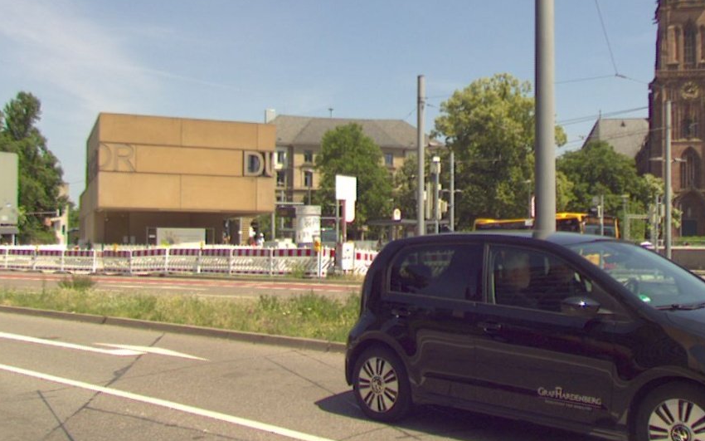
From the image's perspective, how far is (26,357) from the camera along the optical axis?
10.3m

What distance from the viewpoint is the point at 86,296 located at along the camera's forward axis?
1910cm

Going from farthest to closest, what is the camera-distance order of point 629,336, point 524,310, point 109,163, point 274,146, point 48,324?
1. point 274,146
2. point 109,163
3. point 48,324
4. point 524,310
5. point 629,336

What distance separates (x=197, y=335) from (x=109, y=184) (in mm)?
32130

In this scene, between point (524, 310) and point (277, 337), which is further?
point (277, 337)

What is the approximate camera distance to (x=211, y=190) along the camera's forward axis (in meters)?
43.9

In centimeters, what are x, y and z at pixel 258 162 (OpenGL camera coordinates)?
(-506, 306, -4485)

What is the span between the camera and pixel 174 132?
4330 cm

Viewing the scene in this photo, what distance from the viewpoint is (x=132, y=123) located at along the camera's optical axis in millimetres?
42589

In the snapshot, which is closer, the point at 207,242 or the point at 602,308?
the point at 602,308

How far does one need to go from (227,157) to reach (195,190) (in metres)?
2.44

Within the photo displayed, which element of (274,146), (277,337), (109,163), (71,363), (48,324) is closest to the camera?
(71,363)

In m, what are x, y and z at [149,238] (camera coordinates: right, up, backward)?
(-11.16, -0.96, -46.14)

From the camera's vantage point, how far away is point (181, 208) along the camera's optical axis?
43.3 m

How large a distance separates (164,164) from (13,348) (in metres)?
32.7

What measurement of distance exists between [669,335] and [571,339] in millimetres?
615

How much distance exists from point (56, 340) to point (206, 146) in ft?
107

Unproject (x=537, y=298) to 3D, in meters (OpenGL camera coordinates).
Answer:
(1.45, -0.59, -6.41)

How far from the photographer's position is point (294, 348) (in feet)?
34.4

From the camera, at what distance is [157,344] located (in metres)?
11.4

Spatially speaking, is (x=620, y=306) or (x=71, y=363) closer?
(x=620, y=306)

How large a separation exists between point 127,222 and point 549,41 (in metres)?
38.5

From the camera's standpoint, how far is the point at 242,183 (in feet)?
146
